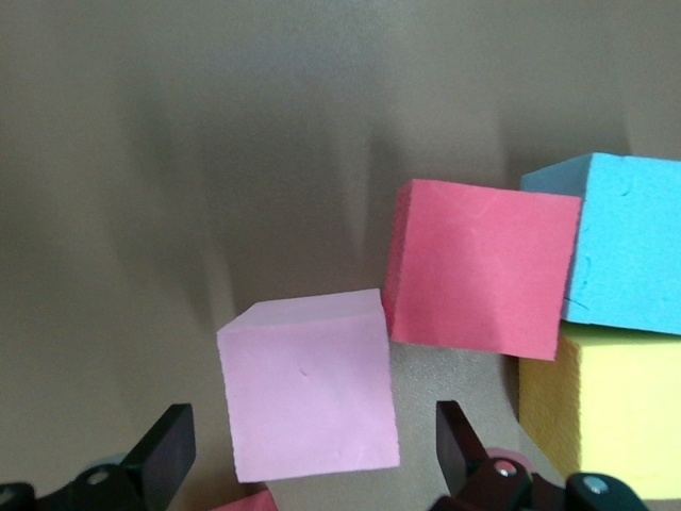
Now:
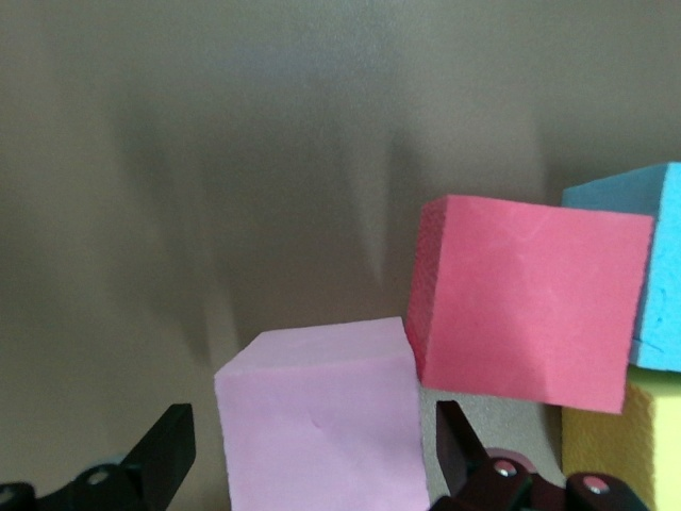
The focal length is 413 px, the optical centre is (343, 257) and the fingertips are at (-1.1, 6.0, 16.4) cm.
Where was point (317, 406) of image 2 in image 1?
[304, 357]
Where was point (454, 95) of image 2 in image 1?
[426, 91]
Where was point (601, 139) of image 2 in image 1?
[554, 132]
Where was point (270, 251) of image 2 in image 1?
[264, 230]
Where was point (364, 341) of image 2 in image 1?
[345, 306]
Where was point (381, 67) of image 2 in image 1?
[361, 66]
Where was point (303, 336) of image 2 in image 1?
[293, 305]
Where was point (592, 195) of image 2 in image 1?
[541, 180]
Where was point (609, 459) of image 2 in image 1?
[551, 403]
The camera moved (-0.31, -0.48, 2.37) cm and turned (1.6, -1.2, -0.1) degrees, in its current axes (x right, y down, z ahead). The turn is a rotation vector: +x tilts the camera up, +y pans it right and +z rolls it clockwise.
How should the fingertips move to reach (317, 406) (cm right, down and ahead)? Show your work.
Match in image 1: (304, 357)
Lens distortion: small
Without the rotation = (304, 357) rotated by (-1.6, 1.2, 0.1) degrees = (312, 369)
Parallax in y = 369 − 406 = -37 px
Pixels from centre = 369 − 257 = 112 px
Depth = (focal length × move down − pixels from centre × move ahead) ÷ parallax = (413 × (-0.48) − 112 × 2.37) ÷ (-37) = (-198.24 − 265.44) ÷ (-37) = -463.68 ÷ (-37) = 12.5 cm
Right of the camera = (x − centre x) × depth ÷ focal length = (317 − 343) × 12.5 ÷ 413 = -0.8 cm
Down from the camera = (y − centre y) × depth ÷ focal length = (406 − 257) × 12.5 ÷ 413 = 4.5 cm
Offset = (right, down, depth) − fingertips = (-0.8, 4.5, 12.5) − (-1.1, 6.0, 16.4) = (0.3, -1.5, -3.9) cm
Is that point where the fingertips would close? no
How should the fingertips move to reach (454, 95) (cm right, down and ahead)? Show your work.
Match in image 1: (426, 91)
Lens distortion: small
Without the rotation = (426, 91) rotated by (-1.6, 1.2, 0.1) degrees = (434, 104)
Parallax in x = 434 − 454 = -20 px
Pixels from centre = 434 − 343 = 91 px
Depth = (focal length × move right − pixels from centre × move ahead) ÷ parallax = (413 × (-0.31) − 91 × 2.37) ÷ (-20) = (-128.03 − 215.67) ÷ (-20) = -343.7 ÷ (-20) = 17.2 cm
Right of the camera = (x − centre x) × depth ÷ focal length = (454 − 343) × 17.2 ÷ 413 = 4.6 cm
Down from the camera = (y − centre y) × depth ÷ focal length = (95 − 257) × 17.2 ÷ 413 = -6.7 cm
Offset = (right, down, depth) − fingertips = (4.6, -6.7, 17.2) − (-1.1, 6.0, 16.4) = (5.7, -12.7, 0.8) cm
Is that point where the fingertips would close? no
